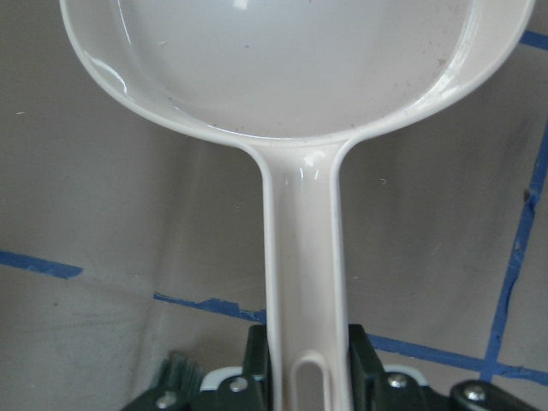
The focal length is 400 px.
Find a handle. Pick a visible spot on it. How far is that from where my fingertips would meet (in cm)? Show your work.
Where the fingertips would meet: at (305, 348), depth ≈ 16.0 cm
Handle: at (306, 324), depth ≈ 14.8 cm
Forward = object depth - fingertip depth = 14.8 - 16.0 = -1.2 cm
Right of the fingertips ≈ 0.0 cm
Down from the fingertips ≈ -1.3 cm
Distance = sqrt(forward^2 + right^2 + down^2) = sqrt((-1.2)^2 + 0.0^2 + (-1.3)^2) = 1.8 cm
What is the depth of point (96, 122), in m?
0.263
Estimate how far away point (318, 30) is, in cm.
21.0
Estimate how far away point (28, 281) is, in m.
0.269
